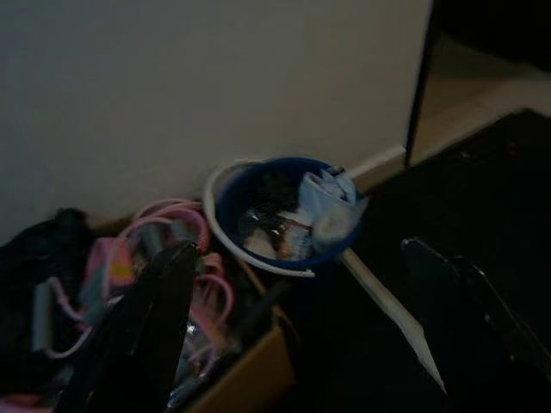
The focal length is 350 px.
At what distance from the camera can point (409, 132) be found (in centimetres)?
101.1

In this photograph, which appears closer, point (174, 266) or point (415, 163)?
point (174, 266)

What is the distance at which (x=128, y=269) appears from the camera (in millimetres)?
526

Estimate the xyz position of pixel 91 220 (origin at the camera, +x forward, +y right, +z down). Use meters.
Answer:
(0.668, -0.354, 0.030)

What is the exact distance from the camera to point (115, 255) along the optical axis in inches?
20.70

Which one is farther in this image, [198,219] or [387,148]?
[387,148]

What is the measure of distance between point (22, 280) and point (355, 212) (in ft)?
1.883

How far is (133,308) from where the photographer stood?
7.3 cm

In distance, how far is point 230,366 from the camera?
499mm

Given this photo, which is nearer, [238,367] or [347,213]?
[238,367]

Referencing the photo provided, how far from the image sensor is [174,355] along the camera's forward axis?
3.29 inches

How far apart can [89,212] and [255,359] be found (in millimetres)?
411

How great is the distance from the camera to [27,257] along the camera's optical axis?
1.879 ft

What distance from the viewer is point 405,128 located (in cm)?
99.2

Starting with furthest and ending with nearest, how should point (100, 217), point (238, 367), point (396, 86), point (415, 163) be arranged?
1. point (415, 163)
2. point (396, 86)
3. point (100, 217)
4. point (238, 367)

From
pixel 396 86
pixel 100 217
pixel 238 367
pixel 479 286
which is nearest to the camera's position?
pixel 479 286

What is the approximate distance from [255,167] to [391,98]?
0.410m

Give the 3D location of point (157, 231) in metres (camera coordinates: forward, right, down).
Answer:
(0.585, -0.199, 0.043)

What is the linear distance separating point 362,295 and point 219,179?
427 mm

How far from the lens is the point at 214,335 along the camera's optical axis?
1.647 feet

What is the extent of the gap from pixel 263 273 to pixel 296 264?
0.063 m

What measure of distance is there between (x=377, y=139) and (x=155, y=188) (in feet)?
1.952

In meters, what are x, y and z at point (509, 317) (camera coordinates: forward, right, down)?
(0.069, 0.046, 0.022)
